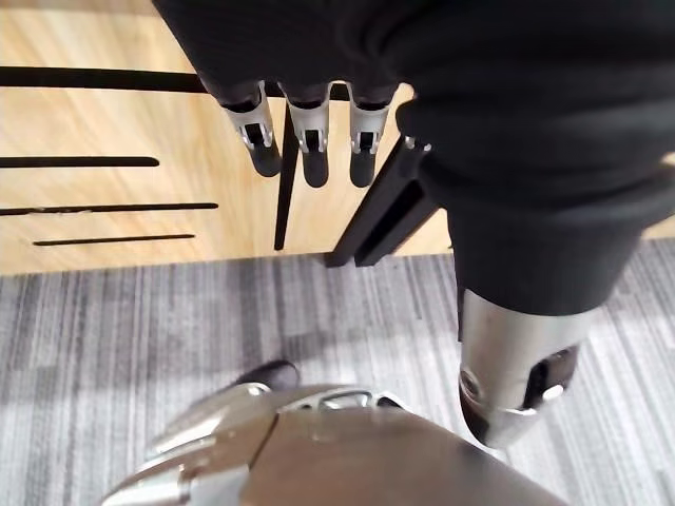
Camera distance of the surface at (x=18, y=489), in cm? Answer: 47.6 cm from the camera.
Distance of the surface at (x=400, y=481) from the lens, in cm? Answer: Roughly 13.4 cm.
For this image, determine the depth of the surface at (x=102, y=18). (Unit: cm) Answer: Estimated at 20.1 cm.
Is the surface at (x=603, y=463) set back farther from the camera than the surface at (x=117, y=185)? Answer: yes
Between the surface at (x=117, y=185) and the surface at (x=585, y=396), how far is it, in cm? Answer: Estimated: 103.0 cm.
Depth to the surface at (x=585, y=396), please. (Unit: cm) Answer: 77.8 cm, roughly.
